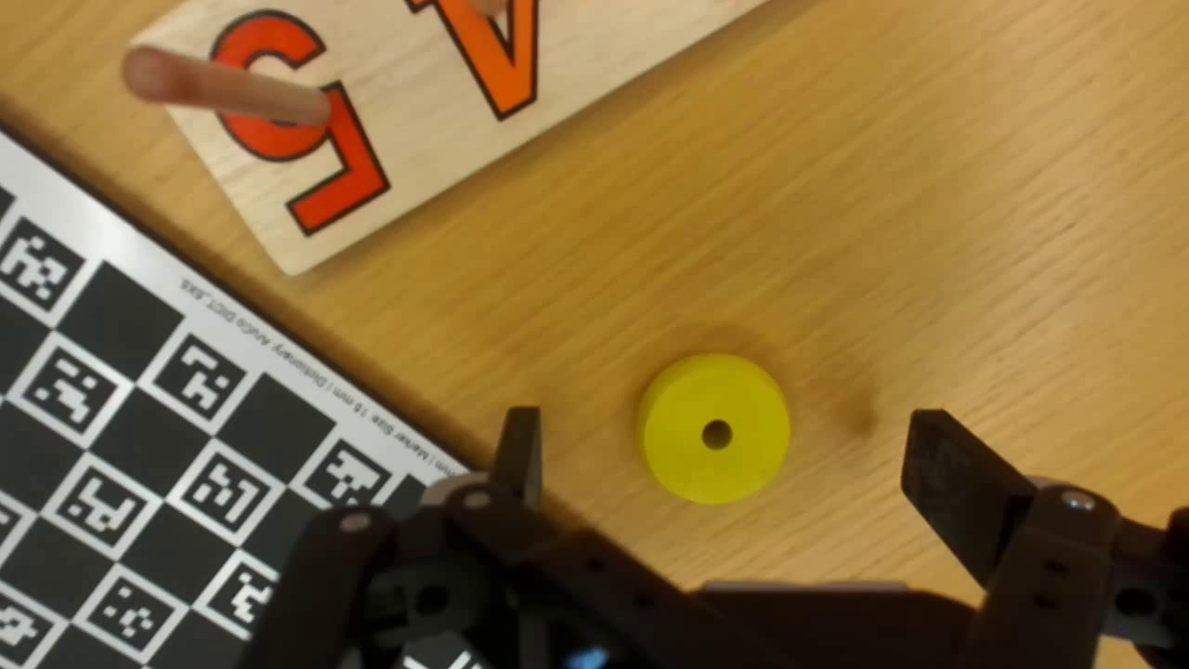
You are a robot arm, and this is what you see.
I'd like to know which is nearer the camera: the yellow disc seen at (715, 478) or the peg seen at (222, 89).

the peg

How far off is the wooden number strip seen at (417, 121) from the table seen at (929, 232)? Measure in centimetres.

11.5 centimetres

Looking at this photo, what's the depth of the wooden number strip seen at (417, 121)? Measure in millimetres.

136 millimetres

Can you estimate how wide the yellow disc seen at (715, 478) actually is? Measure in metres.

0.036 metres

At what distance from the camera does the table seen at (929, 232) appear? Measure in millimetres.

156 millimetres

